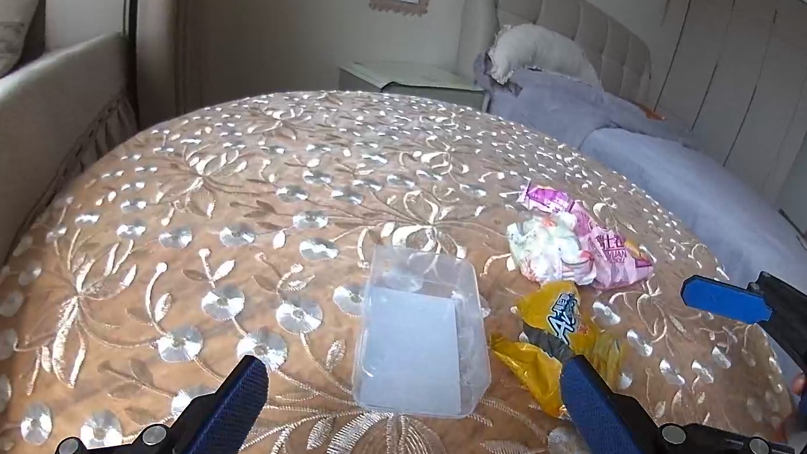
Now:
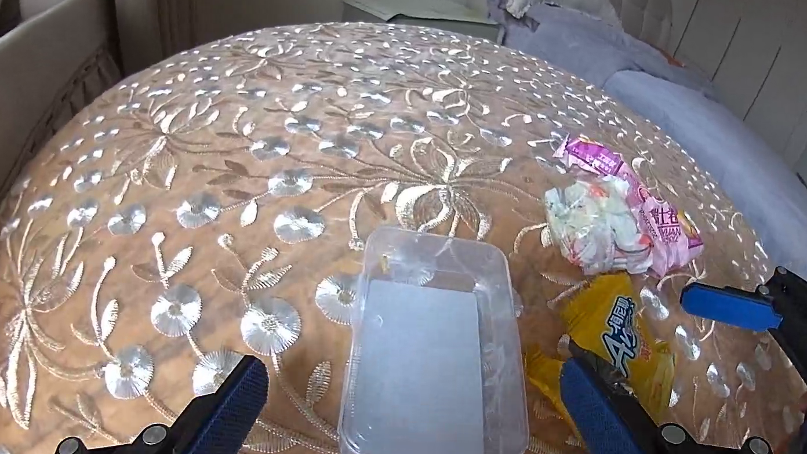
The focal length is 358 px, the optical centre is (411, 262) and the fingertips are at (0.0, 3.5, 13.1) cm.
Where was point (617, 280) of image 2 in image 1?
[563, 285]
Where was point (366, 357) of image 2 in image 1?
[371, 338]
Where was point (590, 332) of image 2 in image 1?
[539, 317]
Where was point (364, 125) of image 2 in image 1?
[366, 180]
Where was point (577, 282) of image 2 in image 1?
[533, 291]
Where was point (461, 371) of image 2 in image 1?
[443, 351]
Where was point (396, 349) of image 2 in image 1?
[394, 334]
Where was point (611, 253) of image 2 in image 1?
[559, 267]
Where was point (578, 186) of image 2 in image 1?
[534, 221]
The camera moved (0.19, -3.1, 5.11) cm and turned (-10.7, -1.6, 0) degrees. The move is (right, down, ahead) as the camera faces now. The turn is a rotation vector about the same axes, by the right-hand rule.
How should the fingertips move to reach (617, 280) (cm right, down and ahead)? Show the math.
In image 1: (563, 285)
Lens distortion: significant, but it mostly cancels in the depth
With the camera's turn undone = (563, 285) rotated by (10.7, 1.6, 0) degrees = (576, 218)
Parallax in y = 218 - 280 = -62 px
Pixels from centre = 218 - 262 = -44 px
Depth = (focal length × move down - pixels from centre × move ahead) / parallax = (358 × (-3.1) - (-44) × 5.11) / (-62) = (-1109.8 - (-224.84)) / (-62) = -884.96 / (-62) = 14.3 cm
Right of the camera ≈ 9.4 cm
Down from the camera ≈ 0.8 cm
Offset = (right, down, depth) - fingertips = (9.4, 0.8, 14.3) - (0.0, 3.5, 13.1) = (9.4, -2.7, 1.2) cm
Between the fingers? no
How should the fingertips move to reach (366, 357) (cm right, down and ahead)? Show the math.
In image 1: (371, 338)
Lens distortion: small
With the camera's turn undone = (371, 338) rotated by (10.7, 1.6, 0) degrees = (382, 270)
Parallax in y = 270 - 357 = -87 px
Pixels from centre = 270 - 262 = 8 px
Depth = (focal length × move down - pixels from centre × move ahead) / parallax = (358 × (-3.1) - 8 × 5.11) / (-87) = (-1109.8 - 40.88) / (-87) = -1150.68 / (-87) = 13.2 cm
Right of the camera = (x - centre x) × depth / focal length = (366 - 411) × 13.2 / 358 = -1.7 cm
Down from the camera = (y - centre y) × depth / focal length = (357 - 262) × 13.2 / 358 = 3.5 cm
Offset = (right, down, depth) - fingertips = (-1.7, 3.5, 13.2) - (0.0, 3.5, 13.1) = (-1.7, 0.0, 0.1) cm
Between the fingers? yes
